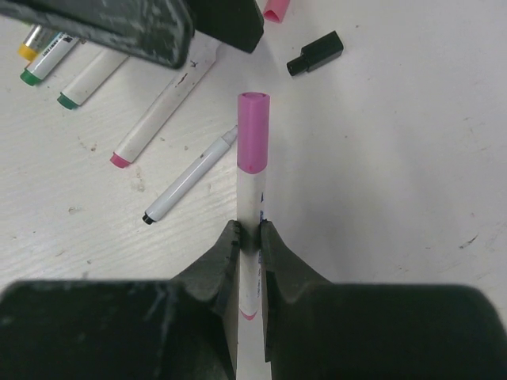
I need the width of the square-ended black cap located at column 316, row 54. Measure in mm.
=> About 15 millimeters, judging by the image.
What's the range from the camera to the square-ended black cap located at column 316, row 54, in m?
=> Looks like 0.182 meters.
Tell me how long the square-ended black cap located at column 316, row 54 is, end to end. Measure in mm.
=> Somewhere around 35 millimeters.
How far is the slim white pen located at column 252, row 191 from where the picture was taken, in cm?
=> I'd estimate 12.9 centimeters.
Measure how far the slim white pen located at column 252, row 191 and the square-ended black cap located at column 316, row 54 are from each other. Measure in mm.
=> I get 104 millimeters.
